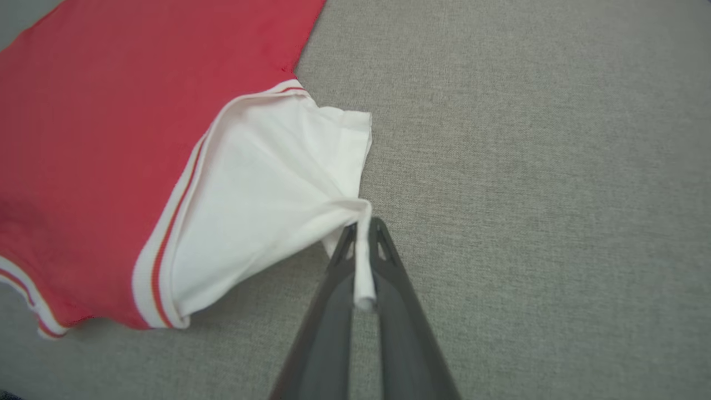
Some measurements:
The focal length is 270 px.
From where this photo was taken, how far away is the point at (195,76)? around 187 mm
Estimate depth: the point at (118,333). around 133 mm
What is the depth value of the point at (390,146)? around 158 mm
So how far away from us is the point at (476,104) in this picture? around 169 mm
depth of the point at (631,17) around 215 mm
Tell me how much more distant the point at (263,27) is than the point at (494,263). around 82 mm
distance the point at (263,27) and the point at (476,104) around 170 mm
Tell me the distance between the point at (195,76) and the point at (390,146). around 145 mm
